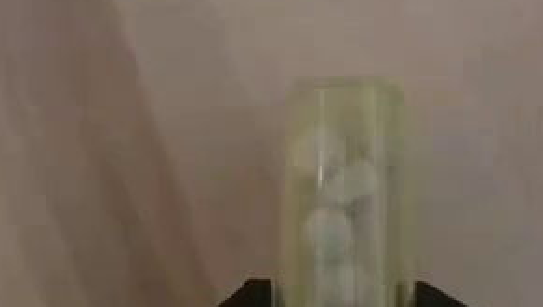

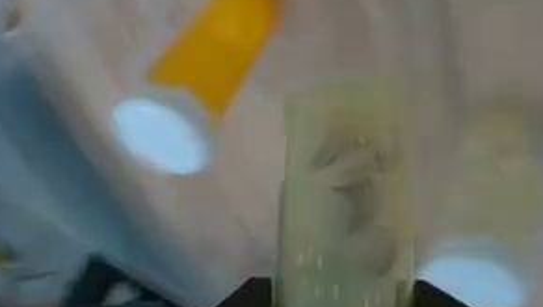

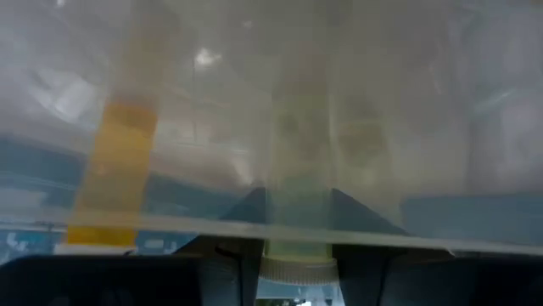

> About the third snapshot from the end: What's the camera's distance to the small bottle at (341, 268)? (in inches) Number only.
3.7
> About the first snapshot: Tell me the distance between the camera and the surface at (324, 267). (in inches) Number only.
3.7
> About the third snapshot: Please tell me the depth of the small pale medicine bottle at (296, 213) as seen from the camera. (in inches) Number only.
3.8
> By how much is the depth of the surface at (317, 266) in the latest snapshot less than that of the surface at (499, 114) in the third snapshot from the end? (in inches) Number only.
1.6
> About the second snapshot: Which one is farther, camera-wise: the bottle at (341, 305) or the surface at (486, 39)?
surface at (486, 39)
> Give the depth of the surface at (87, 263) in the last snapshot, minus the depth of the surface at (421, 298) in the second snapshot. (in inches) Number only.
-2.3
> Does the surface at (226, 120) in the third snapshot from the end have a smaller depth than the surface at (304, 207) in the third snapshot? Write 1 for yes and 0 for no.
0
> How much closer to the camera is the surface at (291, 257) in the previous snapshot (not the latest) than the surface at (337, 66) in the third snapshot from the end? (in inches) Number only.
1.3
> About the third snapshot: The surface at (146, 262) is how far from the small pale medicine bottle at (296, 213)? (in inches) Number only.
2.6
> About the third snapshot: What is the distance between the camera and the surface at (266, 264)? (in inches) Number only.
3.6
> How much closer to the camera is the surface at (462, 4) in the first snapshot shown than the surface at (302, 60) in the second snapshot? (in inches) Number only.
3.0
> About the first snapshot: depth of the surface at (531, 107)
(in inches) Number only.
5.1
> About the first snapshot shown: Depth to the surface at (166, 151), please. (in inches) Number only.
5.0
